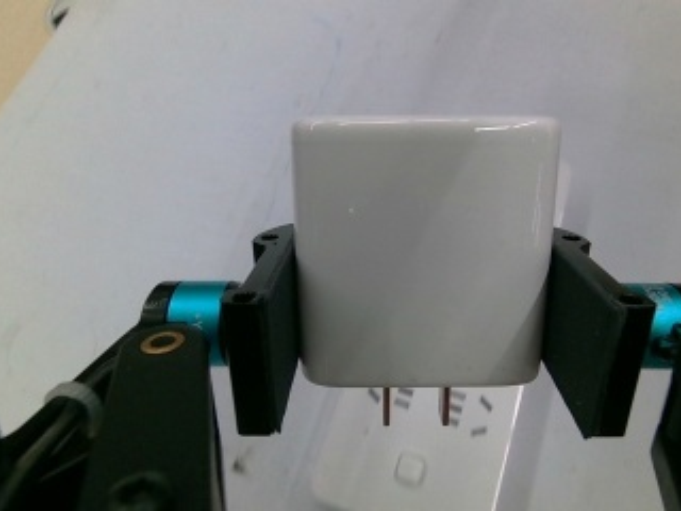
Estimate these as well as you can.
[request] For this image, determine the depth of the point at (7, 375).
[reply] 26.7 centimeters or so.
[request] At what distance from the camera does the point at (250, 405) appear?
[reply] It's roughly 8.2 centimeters from the lens.
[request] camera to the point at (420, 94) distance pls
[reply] It's roughly 32.3 centimeters from the lens.
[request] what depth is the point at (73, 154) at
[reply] 32.0 centimeters from the camera.
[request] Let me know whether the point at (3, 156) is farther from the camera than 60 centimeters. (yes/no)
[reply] no
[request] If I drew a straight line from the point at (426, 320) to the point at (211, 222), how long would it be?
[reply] That's roughly 22.8 centimeters.
